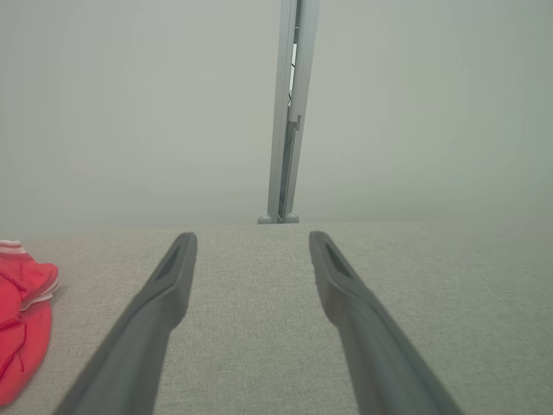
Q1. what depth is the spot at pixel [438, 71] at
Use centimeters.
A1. Around 67.6 cm.

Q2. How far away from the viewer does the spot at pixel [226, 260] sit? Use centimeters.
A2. Around 37.6 cm.

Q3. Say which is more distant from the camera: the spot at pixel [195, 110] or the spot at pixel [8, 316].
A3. The spot at pixel [195, 110].

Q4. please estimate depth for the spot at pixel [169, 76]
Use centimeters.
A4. Around 58.5 cm.

